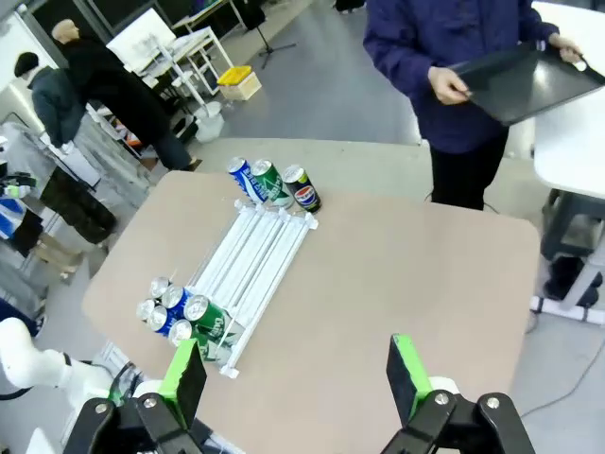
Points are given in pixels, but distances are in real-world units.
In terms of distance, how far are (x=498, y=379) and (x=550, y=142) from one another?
0.567 meters

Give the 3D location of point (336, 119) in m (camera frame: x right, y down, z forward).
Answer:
(0.249, -0.860, 2.484)

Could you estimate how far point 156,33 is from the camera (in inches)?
102.03

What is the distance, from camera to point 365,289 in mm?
629

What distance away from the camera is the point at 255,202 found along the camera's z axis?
2.873ft

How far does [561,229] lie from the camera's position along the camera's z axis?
3.705 ft

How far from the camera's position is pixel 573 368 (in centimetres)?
105.0

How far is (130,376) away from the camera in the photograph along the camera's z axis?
2.948 feet

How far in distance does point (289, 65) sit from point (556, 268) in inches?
123.84

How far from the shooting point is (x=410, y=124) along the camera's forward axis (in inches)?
85.01

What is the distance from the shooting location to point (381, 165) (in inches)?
80.39

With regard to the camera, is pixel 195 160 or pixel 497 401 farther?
pixel 195 160

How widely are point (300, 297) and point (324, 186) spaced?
1.511 m

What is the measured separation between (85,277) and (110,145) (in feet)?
5.057

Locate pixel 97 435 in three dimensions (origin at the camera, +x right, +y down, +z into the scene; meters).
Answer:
(-0.065, 0.064, 0.081)

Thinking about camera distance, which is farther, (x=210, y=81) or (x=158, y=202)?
(x=210, y=81)

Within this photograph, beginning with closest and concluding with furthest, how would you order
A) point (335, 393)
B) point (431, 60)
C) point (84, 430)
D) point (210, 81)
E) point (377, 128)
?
point (84, 430), point (335, 393), point (431, 60), point (377, 128), point (210, 81)

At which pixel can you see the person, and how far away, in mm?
(444, 57), 626 mm

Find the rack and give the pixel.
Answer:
(260,255)
